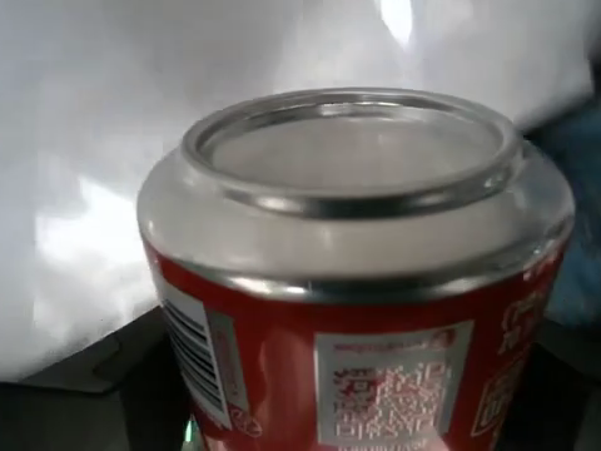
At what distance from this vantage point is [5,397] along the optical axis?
36mm

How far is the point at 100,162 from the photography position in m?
0.116

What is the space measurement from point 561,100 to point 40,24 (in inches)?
6.91

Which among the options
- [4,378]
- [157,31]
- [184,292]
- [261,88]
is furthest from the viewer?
[4,378]

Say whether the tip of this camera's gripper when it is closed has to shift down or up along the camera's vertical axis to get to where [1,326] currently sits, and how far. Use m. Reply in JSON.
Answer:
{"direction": "down", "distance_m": 0.026}

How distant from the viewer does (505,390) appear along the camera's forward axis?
0.067 m

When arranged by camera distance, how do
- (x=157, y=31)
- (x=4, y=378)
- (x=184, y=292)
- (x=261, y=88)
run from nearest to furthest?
(x=184, y=292) → (x=157, y=31) → (x=261, y=88) → (x=4, y=378)

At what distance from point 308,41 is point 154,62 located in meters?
0.039

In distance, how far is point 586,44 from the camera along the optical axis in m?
0.138

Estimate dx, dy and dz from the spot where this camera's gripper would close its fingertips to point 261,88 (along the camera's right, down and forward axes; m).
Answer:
(-0.017, -0.058, 0.002)

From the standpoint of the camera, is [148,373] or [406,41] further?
[406,41]

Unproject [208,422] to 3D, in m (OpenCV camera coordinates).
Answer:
(-0.016, 0.035, 0.071)

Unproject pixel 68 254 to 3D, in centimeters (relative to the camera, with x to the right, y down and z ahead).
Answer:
(-8.9, 1.1, 15.0)

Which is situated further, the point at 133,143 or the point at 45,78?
the point at 133,143

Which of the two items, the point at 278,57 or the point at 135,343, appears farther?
the point at 278,57

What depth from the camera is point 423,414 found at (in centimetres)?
6.0

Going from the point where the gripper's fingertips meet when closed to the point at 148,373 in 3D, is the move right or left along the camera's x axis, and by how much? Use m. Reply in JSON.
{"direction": "left", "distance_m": 0.031}

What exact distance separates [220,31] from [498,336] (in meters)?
0.085

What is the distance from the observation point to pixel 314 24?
0.100m

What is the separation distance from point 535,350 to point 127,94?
0.105 meters

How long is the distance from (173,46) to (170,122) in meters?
0.023

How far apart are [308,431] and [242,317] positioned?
0.022 meters

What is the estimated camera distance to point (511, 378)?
6.7 centimetres

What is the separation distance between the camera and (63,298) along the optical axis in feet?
0.577

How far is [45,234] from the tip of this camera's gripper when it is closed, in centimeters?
10.0

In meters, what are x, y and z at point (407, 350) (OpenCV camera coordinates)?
(0.014, 0.016, 0.054)

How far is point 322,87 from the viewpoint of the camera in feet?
0.387
